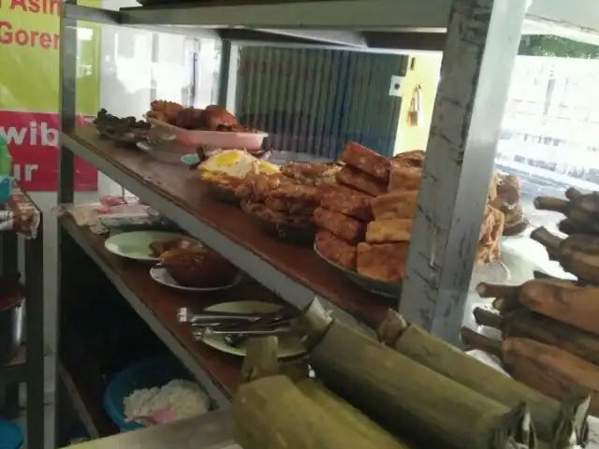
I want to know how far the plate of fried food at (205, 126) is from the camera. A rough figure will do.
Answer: Roughly 222 centimetres
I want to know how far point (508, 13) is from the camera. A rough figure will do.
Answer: Roughly 121 centimetres
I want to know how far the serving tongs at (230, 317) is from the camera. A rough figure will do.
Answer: Roughly 177 centimetres
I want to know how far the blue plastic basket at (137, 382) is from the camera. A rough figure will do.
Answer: Roughly 226 centimetres
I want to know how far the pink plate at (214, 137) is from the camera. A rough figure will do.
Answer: Roughly 217 centimetres
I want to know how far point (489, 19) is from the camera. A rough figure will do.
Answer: Roughly 121 centimetres
